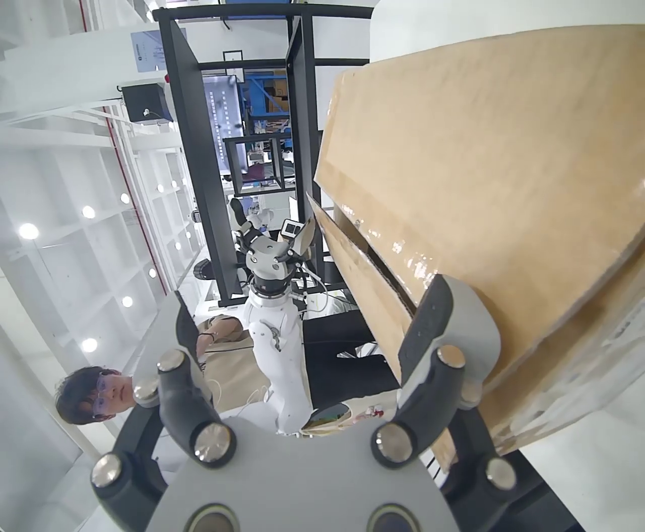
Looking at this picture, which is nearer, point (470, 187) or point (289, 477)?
point (289, 477)

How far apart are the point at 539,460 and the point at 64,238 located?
4.827 m

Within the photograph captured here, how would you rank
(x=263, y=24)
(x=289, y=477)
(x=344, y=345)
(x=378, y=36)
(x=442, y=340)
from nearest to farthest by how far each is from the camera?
(x=289, y=477), (x=442, y=340), (x=378, y=36), (x=344, y=345), (x=263, y=24)

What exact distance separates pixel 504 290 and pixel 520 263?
1.2cm

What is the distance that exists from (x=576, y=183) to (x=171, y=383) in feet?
0.449

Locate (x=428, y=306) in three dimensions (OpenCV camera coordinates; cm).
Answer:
(4.3, 1.7, 9.3)

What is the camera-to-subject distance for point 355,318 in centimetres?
83.6

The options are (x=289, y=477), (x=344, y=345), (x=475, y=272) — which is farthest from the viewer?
(x=344, y=345)

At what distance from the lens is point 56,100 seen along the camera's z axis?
2.765 m

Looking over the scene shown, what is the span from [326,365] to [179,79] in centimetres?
89.2

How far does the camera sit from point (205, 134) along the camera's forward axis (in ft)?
2.595

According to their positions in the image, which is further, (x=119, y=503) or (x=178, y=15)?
(x=178, y=15)

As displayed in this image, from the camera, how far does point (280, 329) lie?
47.7cm

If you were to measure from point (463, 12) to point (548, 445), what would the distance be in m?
0.499

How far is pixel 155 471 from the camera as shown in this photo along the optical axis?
6.8 centimetres

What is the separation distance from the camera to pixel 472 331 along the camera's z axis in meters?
0.078

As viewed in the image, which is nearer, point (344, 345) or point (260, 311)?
point (260, 311)

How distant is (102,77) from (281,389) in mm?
4289

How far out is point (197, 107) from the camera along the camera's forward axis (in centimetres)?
71.7

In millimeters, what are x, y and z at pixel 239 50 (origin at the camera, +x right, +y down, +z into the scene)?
(-906, -2583, 2812)

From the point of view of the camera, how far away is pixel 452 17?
0.906ft

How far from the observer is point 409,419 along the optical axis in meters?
0.062

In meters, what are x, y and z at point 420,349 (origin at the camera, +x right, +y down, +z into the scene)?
(0.037, 0.031, 0.086)
